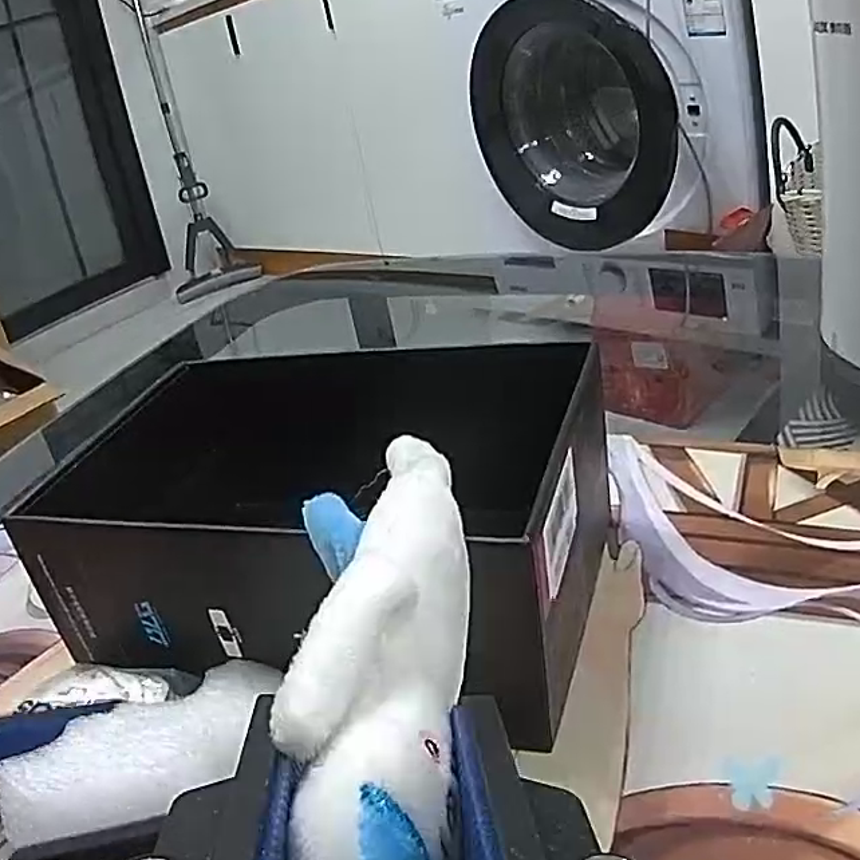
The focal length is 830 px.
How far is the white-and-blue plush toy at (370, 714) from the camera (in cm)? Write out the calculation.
True size ≈ 2.4 cm
Edges: (272, 711), (449, 718)
Apparent size = √((449 - 272)² + (718 - 711)²) = 177 px
Distance from the camera = focal length × true size / apparent size = 830 × 2.4 / 177 = 11.3 cm
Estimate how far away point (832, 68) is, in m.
0.315
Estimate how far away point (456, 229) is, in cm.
179.7
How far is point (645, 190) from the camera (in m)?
1.228
